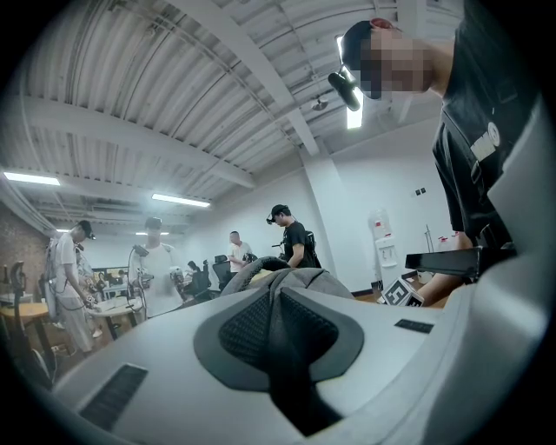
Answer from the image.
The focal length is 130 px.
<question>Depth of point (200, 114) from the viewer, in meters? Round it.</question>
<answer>around 1.3 meters</answer>
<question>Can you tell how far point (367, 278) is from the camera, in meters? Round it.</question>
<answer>around 2.0 meters</answer>
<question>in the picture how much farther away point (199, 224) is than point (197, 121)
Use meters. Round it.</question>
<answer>around 2.7 meters</answer>
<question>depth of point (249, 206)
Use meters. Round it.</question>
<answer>around 3.3 meters</answer>
